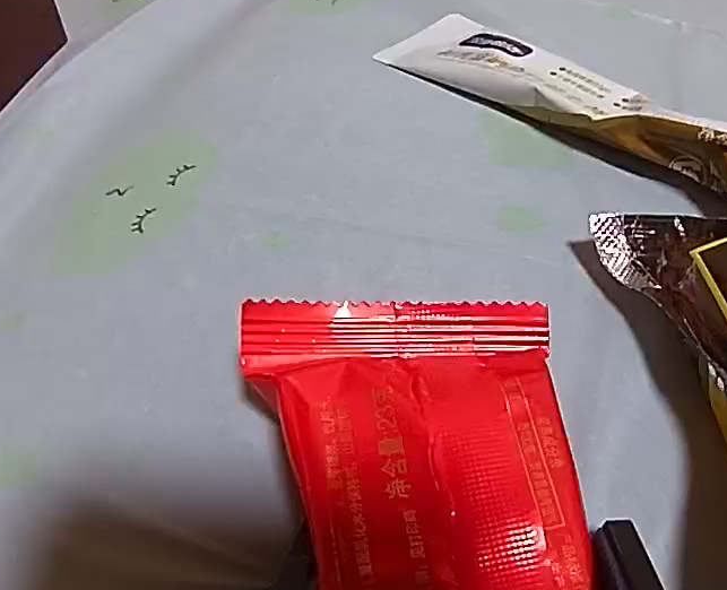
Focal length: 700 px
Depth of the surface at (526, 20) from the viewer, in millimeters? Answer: Looks like 266 mm.
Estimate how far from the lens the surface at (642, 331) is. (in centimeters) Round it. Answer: Roughly 15 cm.
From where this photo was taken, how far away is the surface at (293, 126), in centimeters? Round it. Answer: I'd estimate 22 cm.
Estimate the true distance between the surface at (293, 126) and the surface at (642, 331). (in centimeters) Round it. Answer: My estimate is 13 cm.
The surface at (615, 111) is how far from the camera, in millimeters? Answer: It's about 199 mm away.
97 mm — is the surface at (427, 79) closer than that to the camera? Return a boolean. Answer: False
